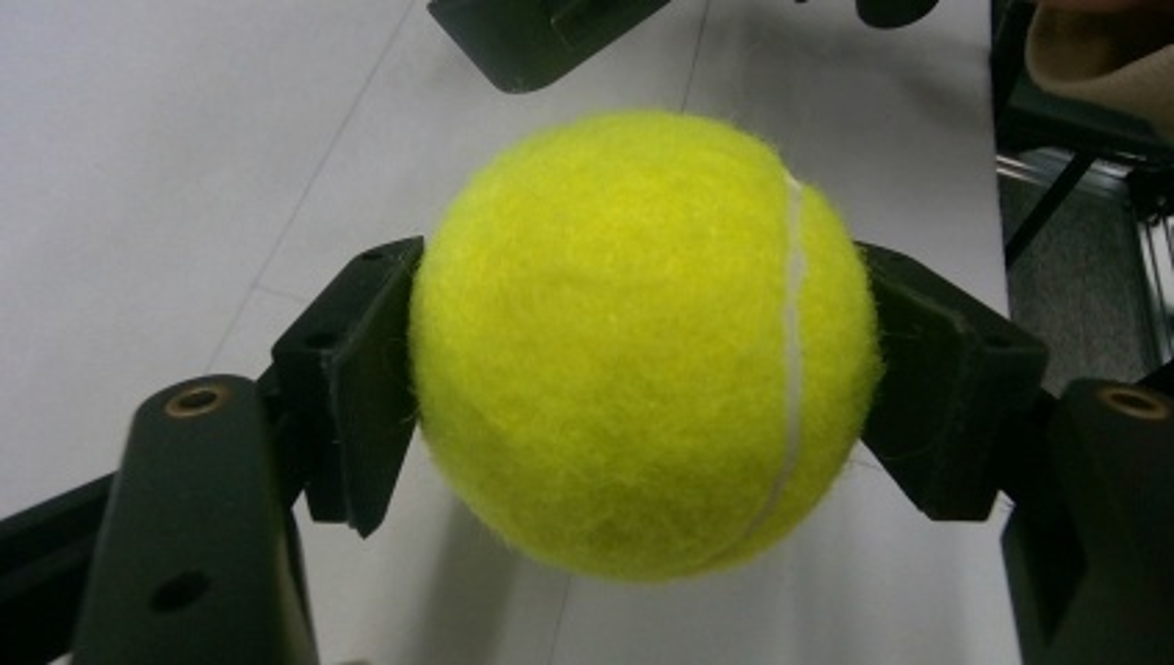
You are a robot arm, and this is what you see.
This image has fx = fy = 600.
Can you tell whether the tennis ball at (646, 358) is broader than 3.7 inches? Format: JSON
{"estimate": false}
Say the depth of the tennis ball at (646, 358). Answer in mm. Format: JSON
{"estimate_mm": 58}
